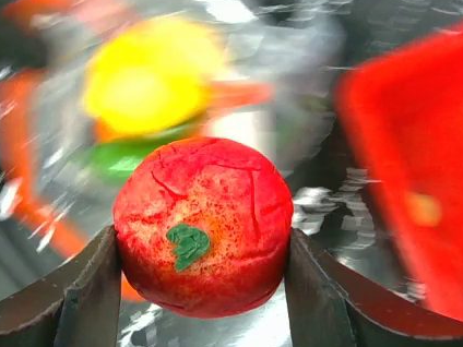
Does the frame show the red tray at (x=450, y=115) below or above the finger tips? above
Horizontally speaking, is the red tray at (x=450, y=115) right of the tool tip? yes
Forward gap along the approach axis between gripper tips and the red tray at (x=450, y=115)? 15.2 centimetres
